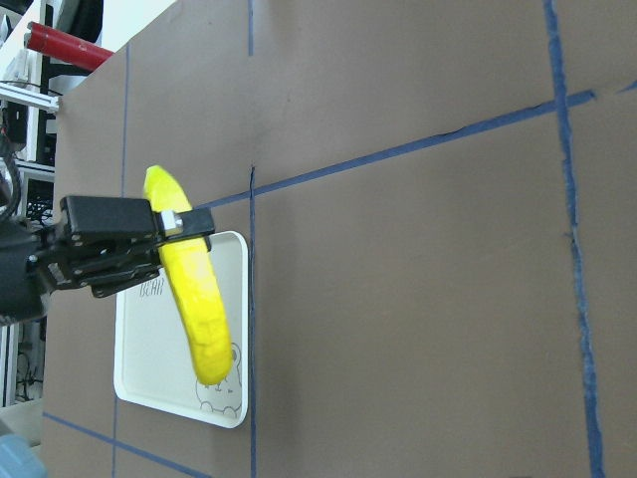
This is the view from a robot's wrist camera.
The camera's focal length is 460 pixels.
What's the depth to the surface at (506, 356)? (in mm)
approx. 397 millimeters
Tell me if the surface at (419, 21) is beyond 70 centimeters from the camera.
no
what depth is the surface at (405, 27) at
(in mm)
approx. 495 millimeters
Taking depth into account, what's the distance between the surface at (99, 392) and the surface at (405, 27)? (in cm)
approx. 86.6 centimeters
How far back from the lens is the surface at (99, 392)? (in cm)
approx. 91.8 centimeters
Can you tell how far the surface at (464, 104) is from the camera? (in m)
approx. 0.442 meters
